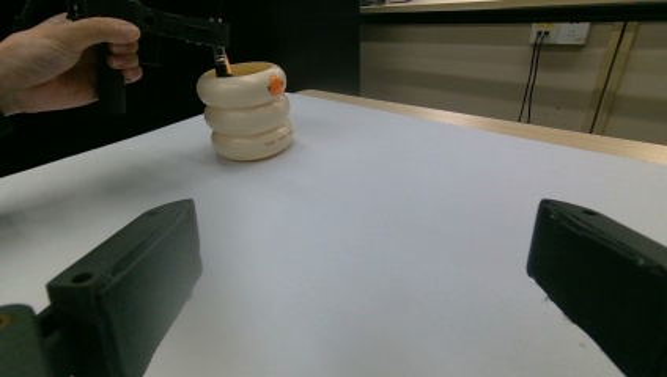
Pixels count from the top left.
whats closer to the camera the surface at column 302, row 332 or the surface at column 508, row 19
the surface at column 302, row 332
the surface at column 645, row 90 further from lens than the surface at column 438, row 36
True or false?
false
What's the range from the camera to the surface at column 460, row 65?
4.8 feet
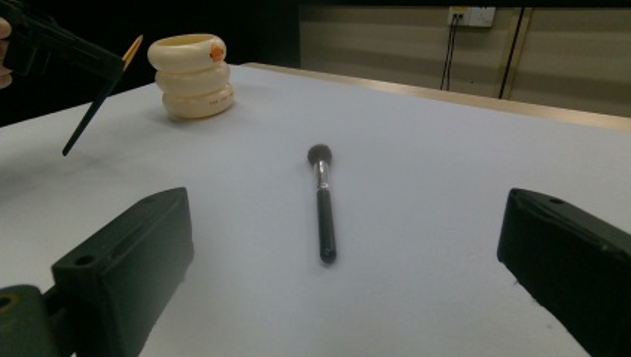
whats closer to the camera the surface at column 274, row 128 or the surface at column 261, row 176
the surface at column 261, row 176
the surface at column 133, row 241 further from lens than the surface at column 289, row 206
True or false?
false
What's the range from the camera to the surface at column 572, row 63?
4.0 feet
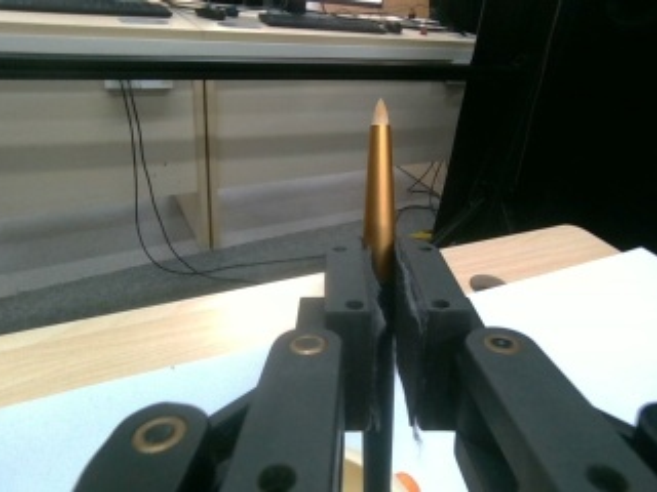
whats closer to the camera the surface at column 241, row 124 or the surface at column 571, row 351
the surface at column 571, row 351
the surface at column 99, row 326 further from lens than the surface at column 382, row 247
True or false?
true
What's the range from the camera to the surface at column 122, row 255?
5.0 feet
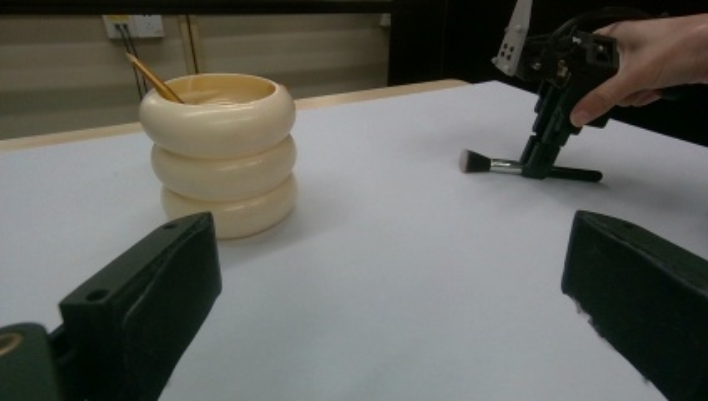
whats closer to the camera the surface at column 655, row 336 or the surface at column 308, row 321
the surface at column 655, row 336
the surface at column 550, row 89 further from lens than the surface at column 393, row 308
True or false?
true
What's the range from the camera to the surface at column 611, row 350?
0.7 feet
